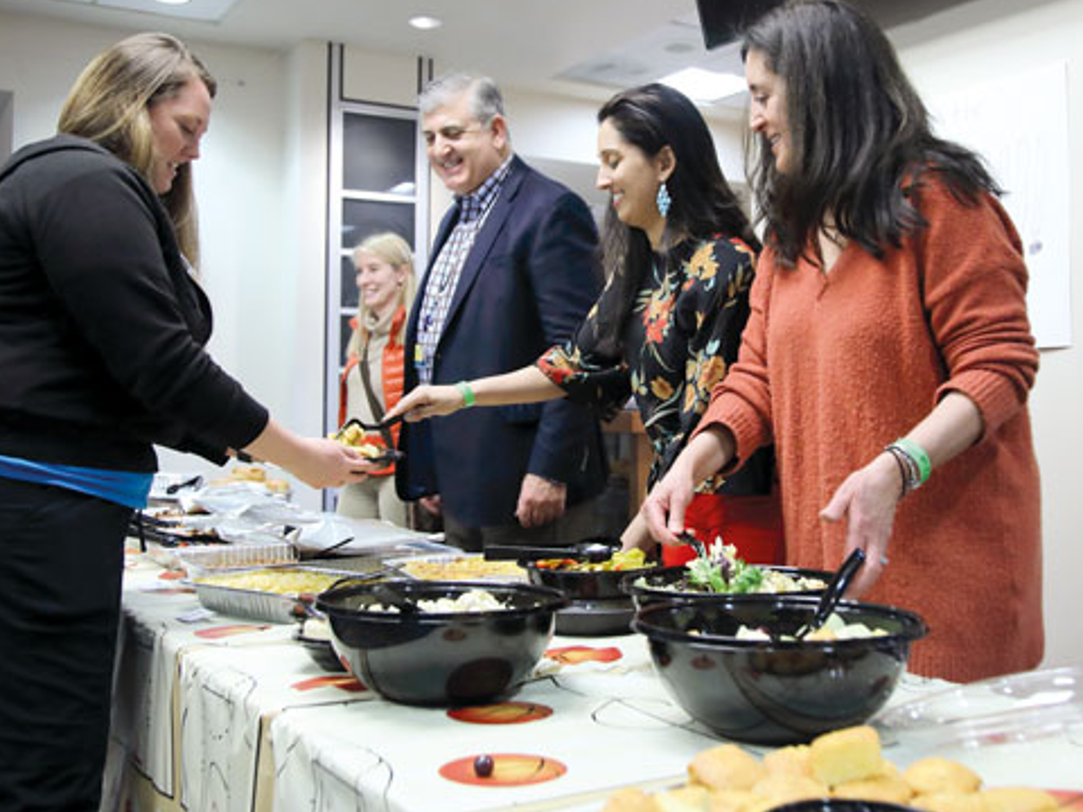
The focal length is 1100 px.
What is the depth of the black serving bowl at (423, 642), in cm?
90.4
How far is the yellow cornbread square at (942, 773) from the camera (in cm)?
57.9
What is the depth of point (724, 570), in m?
1.053
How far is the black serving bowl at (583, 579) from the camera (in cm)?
123.8
